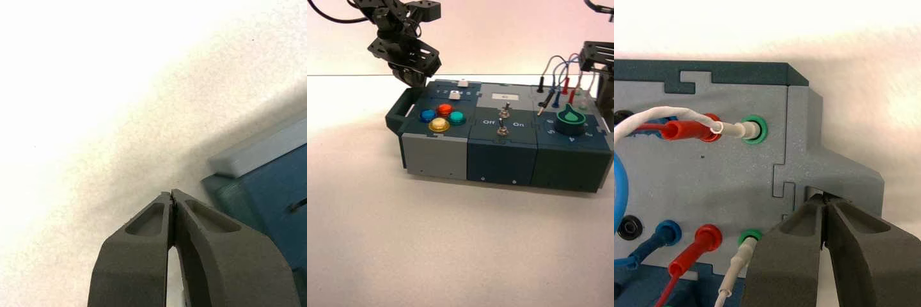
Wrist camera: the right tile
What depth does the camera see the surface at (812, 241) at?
Depth: 8.2 cm.
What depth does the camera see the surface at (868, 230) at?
Depth: 8.8 cm.
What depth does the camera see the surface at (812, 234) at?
Depth: 8.8 cm.
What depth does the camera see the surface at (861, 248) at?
Depth: 7.6 cm.
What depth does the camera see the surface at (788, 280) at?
Depth: 7.0 cm.
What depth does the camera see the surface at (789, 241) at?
Depth: 8.2 cm.
